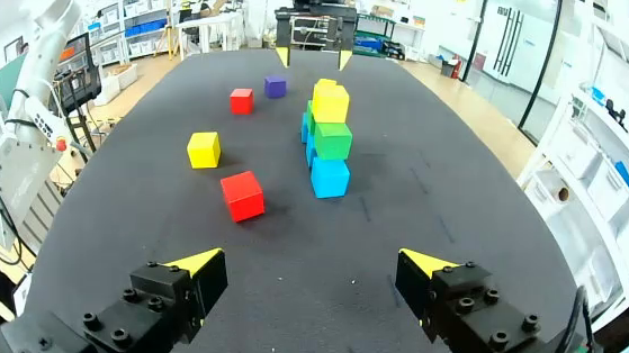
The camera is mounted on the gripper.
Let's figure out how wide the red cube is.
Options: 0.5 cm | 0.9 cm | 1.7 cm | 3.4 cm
3.4 cm
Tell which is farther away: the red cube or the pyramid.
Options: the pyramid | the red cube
the pyramid
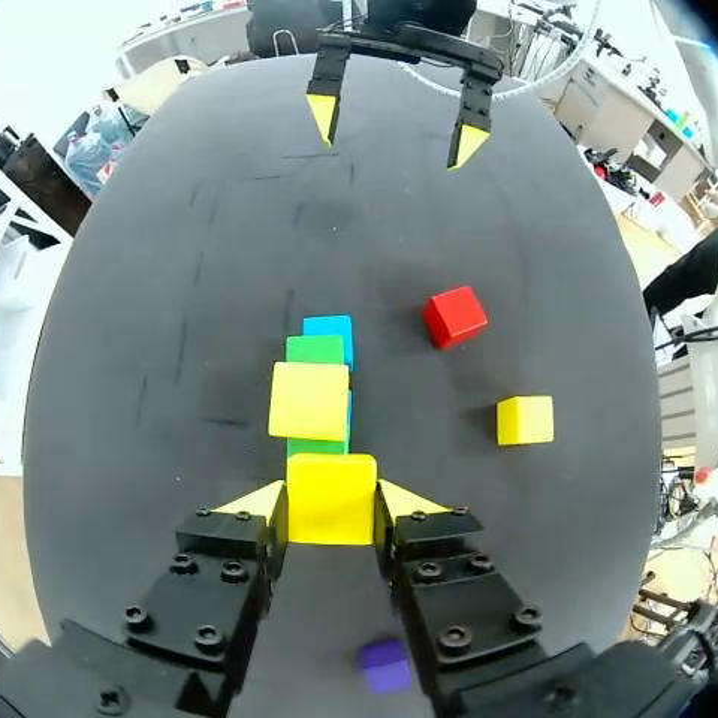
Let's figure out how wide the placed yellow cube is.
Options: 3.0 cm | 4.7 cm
3.0 cm
